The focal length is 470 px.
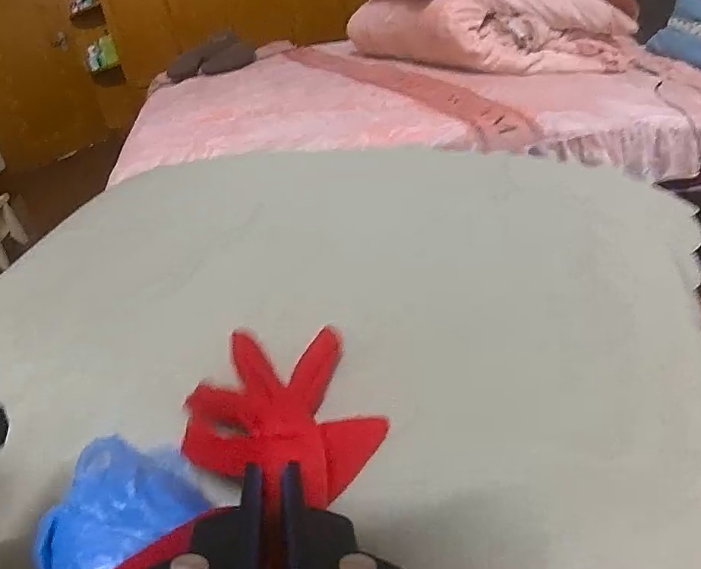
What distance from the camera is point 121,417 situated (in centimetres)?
19.8

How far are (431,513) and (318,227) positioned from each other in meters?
0.22

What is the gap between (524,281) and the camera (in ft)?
0.83

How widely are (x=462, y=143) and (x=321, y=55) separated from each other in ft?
3.45

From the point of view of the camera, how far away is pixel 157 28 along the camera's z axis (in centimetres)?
255.2

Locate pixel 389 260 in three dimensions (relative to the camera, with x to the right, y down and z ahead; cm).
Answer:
(2.3, -1.5, 28.1)

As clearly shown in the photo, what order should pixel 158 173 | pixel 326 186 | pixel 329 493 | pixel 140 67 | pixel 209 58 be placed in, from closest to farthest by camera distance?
1. pixel 329 493
2. pixel 326 186
3. pixel 158 173
4. pixel 209 58
5. pixel 140 67

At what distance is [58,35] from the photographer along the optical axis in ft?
8.64

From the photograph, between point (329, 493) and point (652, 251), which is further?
point (652, 251)

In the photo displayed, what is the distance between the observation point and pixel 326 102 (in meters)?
0.89

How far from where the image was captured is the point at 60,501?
0.16 metres

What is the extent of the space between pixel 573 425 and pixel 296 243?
0.21 metres

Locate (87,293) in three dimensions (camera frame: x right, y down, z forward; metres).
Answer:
(-0.187, 0.002, 0.297)

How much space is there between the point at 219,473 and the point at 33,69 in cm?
386.2

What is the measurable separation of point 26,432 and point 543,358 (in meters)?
0.27

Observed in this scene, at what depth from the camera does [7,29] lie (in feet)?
8.02

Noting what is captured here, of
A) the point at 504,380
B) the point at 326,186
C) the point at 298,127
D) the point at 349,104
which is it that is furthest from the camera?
the point at 349,104

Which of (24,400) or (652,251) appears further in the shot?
(652,251)

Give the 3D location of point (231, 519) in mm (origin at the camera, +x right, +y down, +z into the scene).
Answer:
(-25, 50, 88)

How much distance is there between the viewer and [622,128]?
2.542 feet

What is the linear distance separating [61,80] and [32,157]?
70.1 cm

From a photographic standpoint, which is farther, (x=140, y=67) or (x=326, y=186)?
(x=140, y=67)

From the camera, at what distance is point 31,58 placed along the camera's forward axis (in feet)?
8.68
